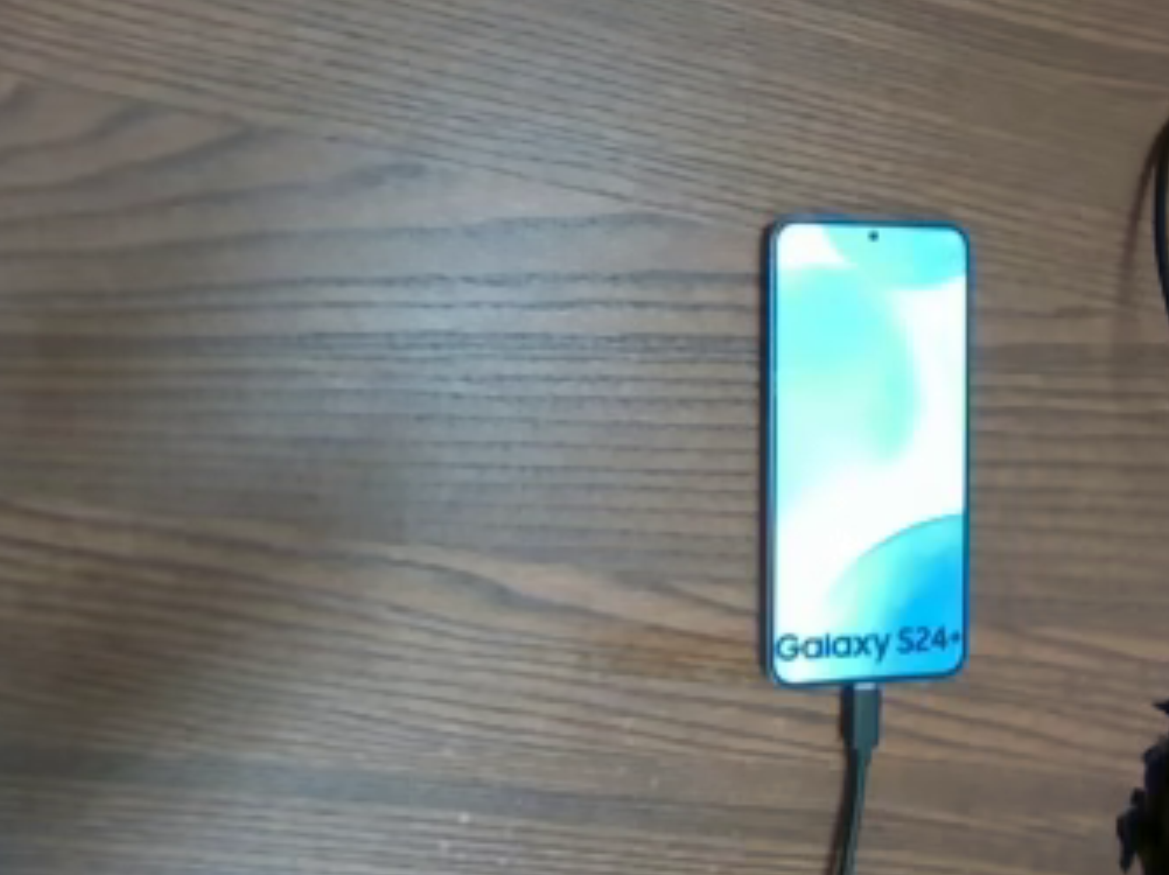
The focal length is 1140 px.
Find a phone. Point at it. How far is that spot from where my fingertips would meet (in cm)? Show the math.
Where the fingertips would meet: at (512, 794), depth: about 9.5 cm
Phone: at (866, 281), depth: about 38.7 cm
Ahead = object depth - fingertip depth = 38.7 - 9.5 = 29.2 cm
Right of the fingertips: about 11.7 cm
Down from the fingertips: about -7.1 cm
Total distance = sqrt(ahead^2 + right^2 + down^2) = sqrt(29.2^2 + 11.7^2 + (-7.1)^2) = 32.2 cm
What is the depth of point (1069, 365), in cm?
41.6
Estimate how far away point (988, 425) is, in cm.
40.9
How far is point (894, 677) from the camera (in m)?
0.39
